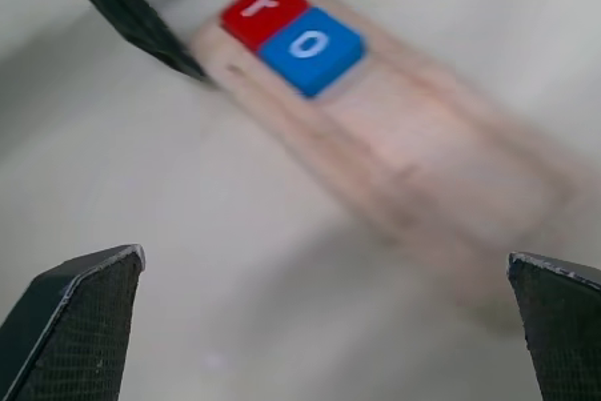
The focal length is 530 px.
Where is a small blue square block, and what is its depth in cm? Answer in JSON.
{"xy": [313, 49], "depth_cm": 22.3}
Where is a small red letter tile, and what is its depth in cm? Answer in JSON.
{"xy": [268, 5], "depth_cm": 24.2}
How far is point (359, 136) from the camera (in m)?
0.203
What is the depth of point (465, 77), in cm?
20.5
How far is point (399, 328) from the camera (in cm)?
16.2
